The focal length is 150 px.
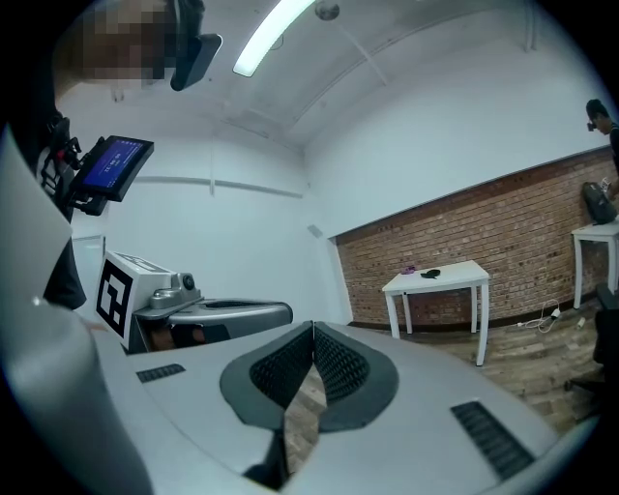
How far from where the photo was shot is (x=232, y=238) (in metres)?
1.296

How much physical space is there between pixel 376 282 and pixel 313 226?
1153mm

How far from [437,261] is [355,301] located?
125.6 centimetres

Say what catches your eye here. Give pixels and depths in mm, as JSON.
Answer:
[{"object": "small white table", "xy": [436, 281], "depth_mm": 887}]

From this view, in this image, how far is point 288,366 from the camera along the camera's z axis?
0.073m

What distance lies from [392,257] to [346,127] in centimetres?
201.3

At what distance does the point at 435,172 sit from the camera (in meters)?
1.103

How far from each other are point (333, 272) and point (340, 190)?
1195mm

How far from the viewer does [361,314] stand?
6.630 feet

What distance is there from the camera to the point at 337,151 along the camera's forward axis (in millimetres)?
1996

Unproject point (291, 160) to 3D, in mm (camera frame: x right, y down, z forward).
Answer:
(-323, -1377, 2018)

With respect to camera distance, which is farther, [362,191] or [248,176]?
[362,191]

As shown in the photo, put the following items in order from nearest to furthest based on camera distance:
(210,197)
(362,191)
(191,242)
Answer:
(191,242), (210,197), (362,191)

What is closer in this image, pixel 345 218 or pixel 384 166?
pixel 384 166

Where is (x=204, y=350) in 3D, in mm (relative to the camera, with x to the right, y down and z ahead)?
(-55, 51, 56)

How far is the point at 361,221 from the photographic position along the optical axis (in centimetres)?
183.6

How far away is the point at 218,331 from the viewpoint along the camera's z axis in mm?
94

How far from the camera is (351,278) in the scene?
2.149 meters
